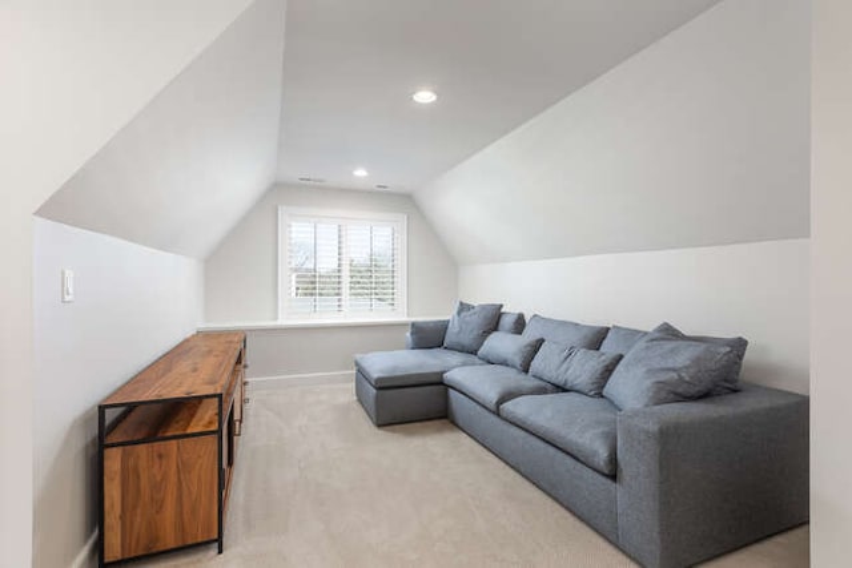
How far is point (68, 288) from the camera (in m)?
1.609
